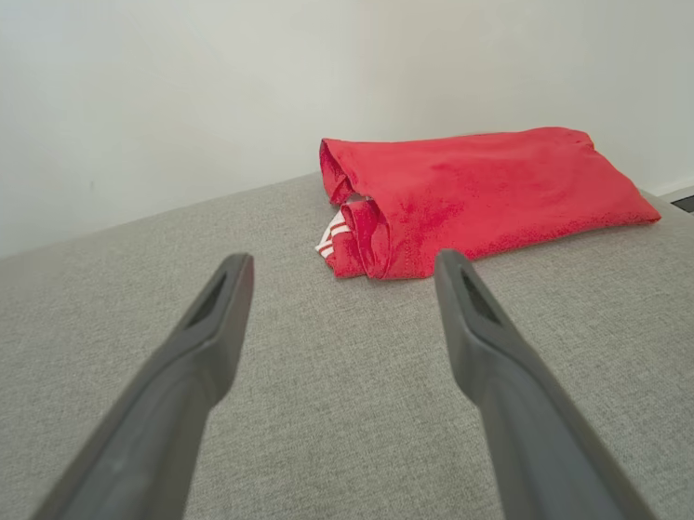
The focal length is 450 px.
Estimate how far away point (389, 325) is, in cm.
24.7
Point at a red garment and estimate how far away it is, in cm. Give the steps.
Position in the image: (477, 193)
Opposite edges: (341, 209), (640, 194)
Apparent size = √((640 - 341)² + (209 - 194)²) = 299 px
Actual size ≈ 20.2 cm
Depth = focal length × actual size / apparent size = 450 × 20.2 / 299 = 30.4 cm
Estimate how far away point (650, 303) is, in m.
0.240
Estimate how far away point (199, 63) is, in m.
0.522
